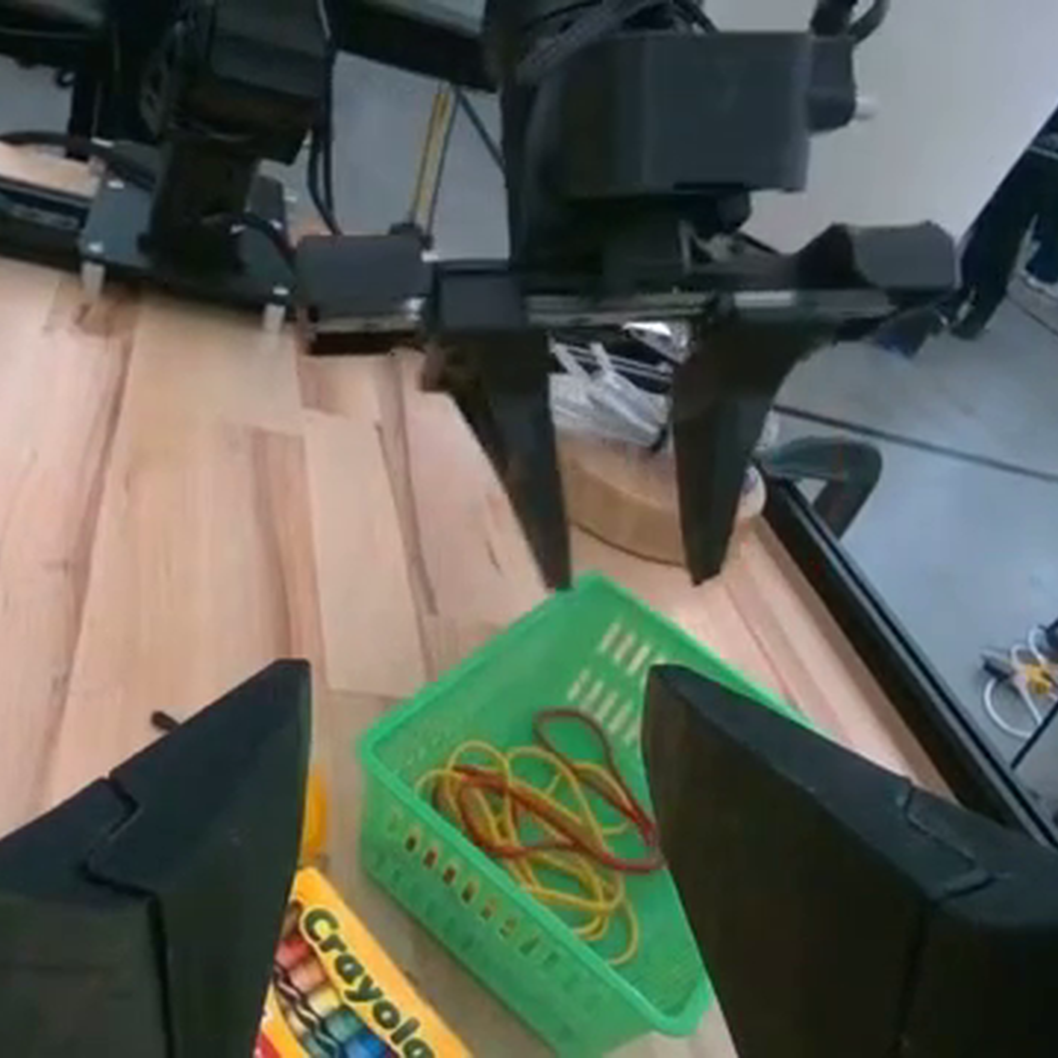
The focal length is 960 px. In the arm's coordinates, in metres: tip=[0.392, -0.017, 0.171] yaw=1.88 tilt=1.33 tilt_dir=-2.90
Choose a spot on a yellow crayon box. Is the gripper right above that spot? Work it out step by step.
Yellow crayon box: at (345, 1012)
Spot straight below the gripper: below the image
Gap right in the image ≈ 0.022 m
Gap up in the image ≈ 0.049 m
Image right, in the arm's axes = (cos(yaw), sin(yaw)) = (cos(1.88), sin(1.88)) = (-0.304, 0.953)
Image up, in the arm's axes = (-sin(yaw), cos(yaw)) = (-0.953, -0.304)
Move = gap right * image right + gap up * image up = 0.022 * (-0.304, 0.953) + 0.049 * (-0.953, -0.304) = (-0.053, 0.006) m
Target = tip + move = (0.392, -0.017) + (-0.053, 0.006) = (0.339, -0.011) m
Length of the move = sqrt((-0.053)^2 + 0.006^2) = 0.053 m
Lined up (within 0.02 m)? 0.053 >= 0.02, so no
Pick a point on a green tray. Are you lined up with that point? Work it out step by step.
Green tray: at (580, 648)
Spot straight below the gripper: below the image
Gap right in the image ≈ 0.105 m
Gap up in the image ≈ 0.205 m
Image right, in the arm's axes = (cos(yaw), sin(yaw)) = (cos(1.88), sin(1.88)) = (-0.304, 0.953)
Image up, in the arm's axes = (-sin(yaw), cos(yaw)) = (-0.953, -0.304)
Move = gap right * image right + gap up * image up = 0.105 * (-0.304, 0.953) + 0.205 * (-0.953, -0.304) = (-0.227, 0.038) m
Target = tip + move = (0.392, -0.017) + (-0.227, 0.038) = (0.165, 0.021) m
Length of the move = sqrt((-0.227)^2 + 0.038^2) = 0.230 m
Lined up (within 0.02 m)? 0.230 >= 0.02, so no
